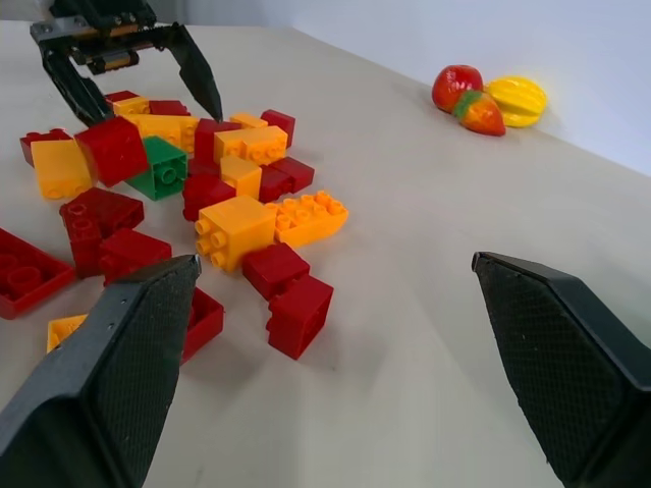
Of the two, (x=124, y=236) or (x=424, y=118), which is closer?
(x=124, y=236)

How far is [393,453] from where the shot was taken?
0.577 ft

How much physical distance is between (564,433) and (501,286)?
32mm

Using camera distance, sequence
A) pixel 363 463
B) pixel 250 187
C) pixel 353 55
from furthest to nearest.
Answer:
1. pixel 353 55
2. pixel 250 187
3. pixel 363 463

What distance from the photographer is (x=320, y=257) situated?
27.6 cm

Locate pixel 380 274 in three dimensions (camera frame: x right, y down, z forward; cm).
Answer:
(3.7, 2.0, 27.4)

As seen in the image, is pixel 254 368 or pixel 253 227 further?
pixel 253 227

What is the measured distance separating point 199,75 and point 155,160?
0.09 metres

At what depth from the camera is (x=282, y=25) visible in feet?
2.87

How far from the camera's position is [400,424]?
188mm

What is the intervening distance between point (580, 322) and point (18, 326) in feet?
0.76

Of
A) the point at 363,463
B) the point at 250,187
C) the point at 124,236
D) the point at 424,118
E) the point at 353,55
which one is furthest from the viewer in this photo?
the point at 353,55

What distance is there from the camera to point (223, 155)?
0.32 meters

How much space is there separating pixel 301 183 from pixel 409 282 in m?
0.13

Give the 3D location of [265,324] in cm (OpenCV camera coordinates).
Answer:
(-3.3, 4.4, 22.2)

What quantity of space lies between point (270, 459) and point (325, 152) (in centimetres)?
30.6

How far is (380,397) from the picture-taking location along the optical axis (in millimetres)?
198

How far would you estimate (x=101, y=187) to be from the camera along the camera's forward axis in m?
0.28

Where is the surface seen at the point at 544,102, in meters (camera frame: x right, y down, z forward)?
(0.322, -0.209, 0.591)

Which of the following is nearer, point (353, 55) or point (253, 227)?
point (253, 227)

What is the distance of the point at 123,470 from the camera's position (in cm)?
6.3

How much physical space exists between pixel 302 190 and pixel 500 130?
14.04 inches

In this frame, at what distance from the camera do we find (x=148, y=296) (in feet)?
0.24
